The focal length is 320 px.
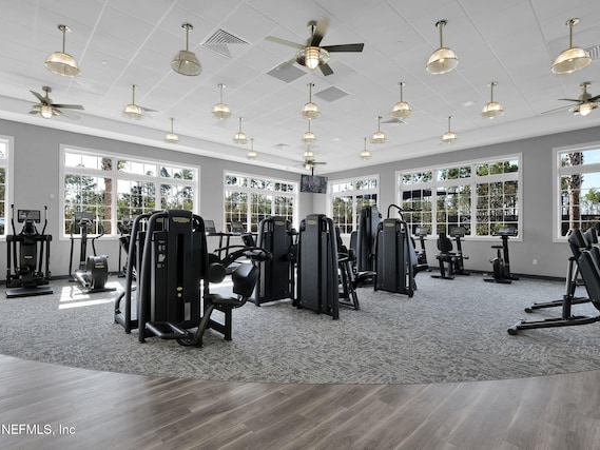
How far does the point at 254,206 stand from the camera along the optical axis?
473 inches

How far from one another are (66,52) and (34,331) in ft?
13.7

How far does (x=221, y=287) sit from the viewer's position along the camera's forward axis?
647 cm

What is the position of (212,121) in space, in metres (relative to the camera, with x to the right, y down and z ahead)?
(-2.27, -2.67, 8.15)

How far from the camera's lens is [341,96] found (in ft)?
21.7

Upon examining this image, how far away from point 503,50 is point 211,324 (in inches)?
226

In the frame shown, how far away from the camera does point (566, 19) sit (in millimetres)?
4153

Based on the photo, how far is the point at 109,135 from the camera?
8215 millimetres

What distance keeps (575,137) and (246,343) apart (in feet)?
30.2

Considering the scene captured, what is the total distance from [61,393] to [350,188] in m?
11.9

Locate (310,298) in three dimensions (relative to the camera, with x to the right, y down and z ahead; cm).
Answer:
(15, 109, 468)

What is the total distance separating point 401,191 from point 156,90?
830 cm

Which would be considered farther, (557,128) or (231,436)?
(557,128)

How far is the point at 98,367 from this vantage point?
265cm

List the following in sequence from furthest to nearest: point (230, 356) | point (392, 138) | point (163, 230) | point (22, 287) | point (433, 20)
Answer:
point (392, 138)
point (22, 287)
point (433, 20)
point (163, 230)
point (230, 356)

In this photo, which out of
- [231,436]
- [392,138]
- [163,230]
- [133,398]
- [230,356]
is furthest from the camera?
[392,138]

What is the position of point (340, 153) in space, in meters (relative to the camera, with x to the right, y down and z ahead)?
(1.43, -2.56, 11.33)

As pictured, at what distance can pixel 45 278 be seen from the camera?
6062 millimetres

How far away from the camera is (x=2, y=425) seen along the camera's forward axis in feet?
6.09

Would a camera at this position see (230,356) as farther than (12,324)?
No

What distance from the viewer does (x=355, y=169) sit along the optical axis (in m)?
12.6

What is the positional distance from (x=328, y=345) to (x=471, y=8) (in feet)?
14.5

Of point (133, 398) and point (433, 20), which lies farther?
point (433, 20)
